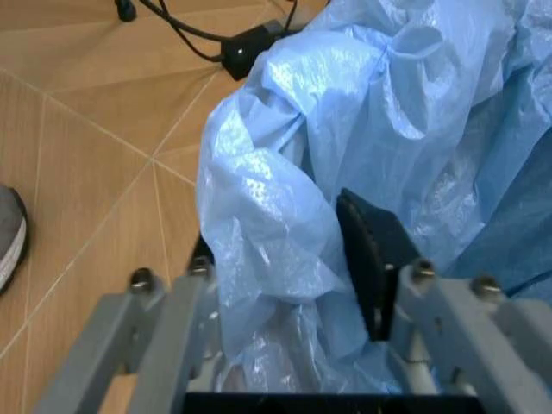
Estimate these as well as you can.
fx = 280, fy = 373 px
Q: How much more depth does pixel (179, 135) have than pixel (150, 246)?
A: 7.2 centimetres
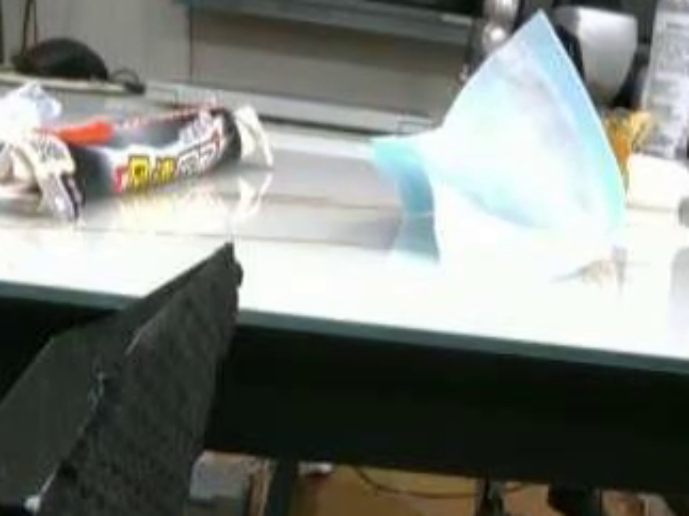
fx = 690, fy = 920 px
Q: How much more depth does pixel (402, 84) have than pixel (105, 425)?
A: 252.0 centimetres
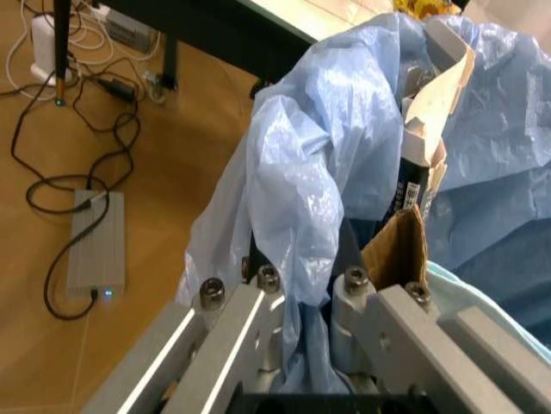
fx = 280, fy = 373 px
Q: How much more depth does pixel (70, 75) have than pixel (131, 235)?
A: 14.6 centimetres
